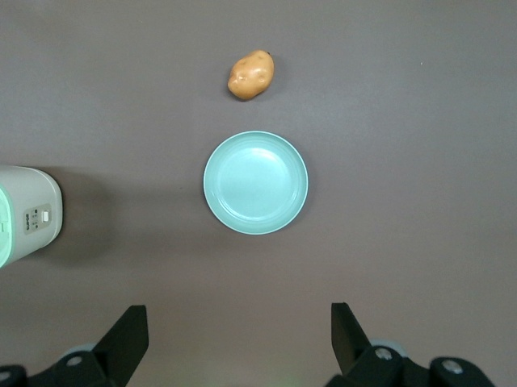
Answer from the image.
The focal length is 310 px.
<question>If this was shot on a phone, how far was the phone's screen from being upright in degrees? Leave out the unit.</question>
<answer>82</answer>
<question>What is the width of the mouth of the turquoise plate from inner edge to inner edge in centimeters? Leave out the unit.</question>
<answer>18.2</answer>
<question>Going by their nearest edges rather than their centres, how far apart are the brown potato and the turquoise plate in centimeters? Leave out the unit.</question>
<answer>5.7</answer>
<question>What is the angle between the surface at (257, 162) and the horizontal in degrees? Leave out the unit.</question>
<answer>1</answer>
